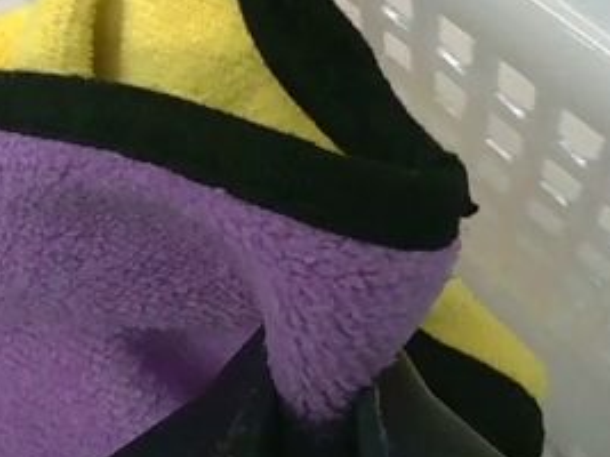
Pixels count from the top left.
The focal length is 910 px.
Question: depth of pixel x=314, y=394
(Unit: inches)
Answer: approx. 4.4 in

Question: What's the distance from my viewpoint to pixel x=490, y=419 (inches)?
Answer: approx. 5.5 in

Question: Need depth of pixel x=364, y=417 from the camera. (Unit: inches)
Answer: approx. 3.9 in

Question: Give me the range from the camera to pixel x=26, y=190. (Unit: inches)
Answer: approx. 4.5 in

